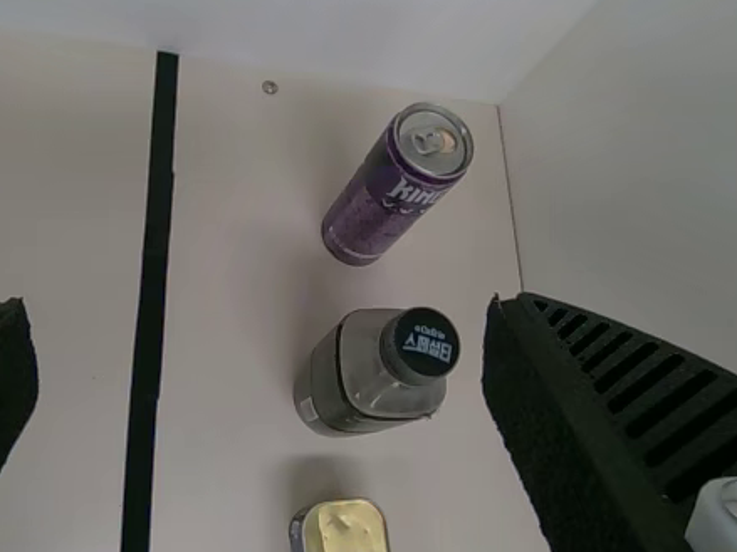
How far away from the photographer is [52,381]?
16.79 inches

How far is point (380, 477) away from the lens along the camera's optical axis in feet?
1.59

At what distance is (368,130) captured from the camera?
0.59m

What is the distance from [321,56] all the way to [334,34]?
0.093 feet

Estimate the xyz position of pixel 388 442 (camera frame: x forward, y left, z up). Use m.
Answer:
(0.497, -0.014, -0.124)

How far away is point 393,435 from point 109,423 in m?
0.21

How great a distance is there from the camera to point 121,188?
0.49m

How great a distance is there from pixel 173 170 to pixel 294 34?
0.15 metres

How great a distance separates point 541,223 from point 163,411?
345 mm

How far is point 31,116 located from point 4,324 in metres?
0.46

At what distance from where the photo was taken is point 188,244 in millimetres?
494

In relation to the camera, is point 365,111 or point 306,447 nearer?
point 306,447

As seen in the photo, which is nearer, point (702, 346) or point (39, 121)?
point (702, 346)

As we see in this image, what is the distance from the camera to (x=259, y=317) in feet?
1.62

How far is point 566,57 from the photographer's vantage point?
56.0 cm

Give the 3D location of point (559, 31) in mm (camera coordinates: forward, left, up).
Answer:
(559, -157, 203)

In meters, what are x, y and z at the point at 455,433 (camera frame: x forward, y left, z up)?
(0.519, -0.067, -0.122)

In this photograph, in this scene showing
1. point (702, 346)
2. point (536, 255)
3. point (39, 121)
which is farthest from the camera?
point (536, 255)

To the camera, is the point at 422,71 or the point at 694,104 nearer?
the point at 694,104

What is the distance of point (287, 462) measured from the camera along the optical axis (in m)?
0.47

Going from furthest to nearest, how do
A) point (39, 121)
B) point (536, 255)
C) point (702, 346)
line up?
point (536, 255), point (39, 121), point (702, 346)

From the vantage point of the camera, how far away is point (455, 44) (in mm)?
567

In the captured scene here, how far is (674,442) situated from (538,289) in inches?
19.85
